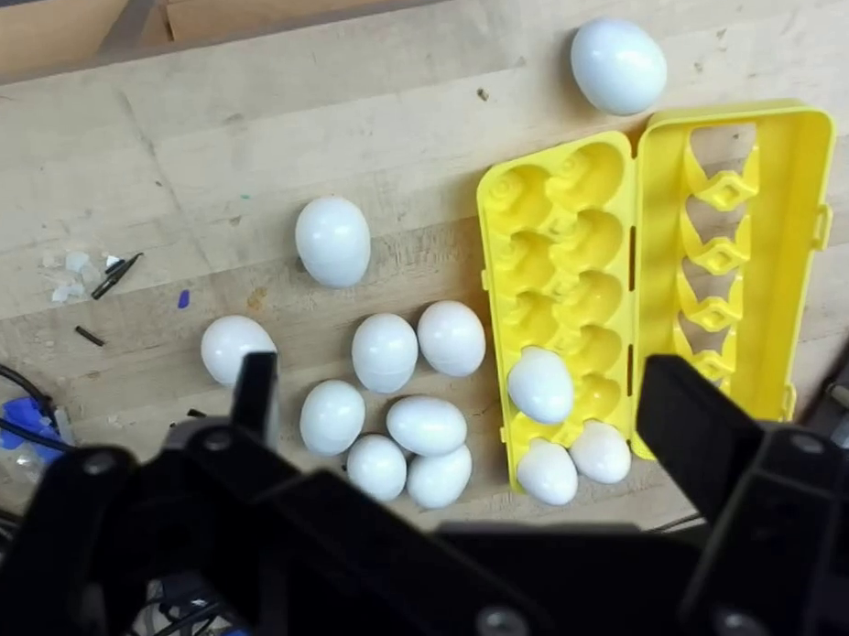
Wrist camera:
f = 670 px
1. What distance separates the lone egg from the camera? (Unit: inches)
15.2 inches or so.
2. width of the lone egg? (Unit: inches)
I'd put it at 2.2 inches.
